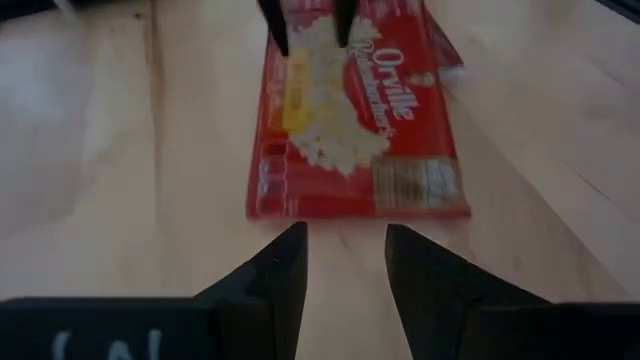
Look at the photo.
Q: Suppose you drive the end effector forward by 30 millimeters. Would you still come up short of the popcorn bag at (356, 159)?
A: Yes
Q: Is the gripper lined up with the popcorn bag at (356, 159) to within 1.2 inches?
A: Yes
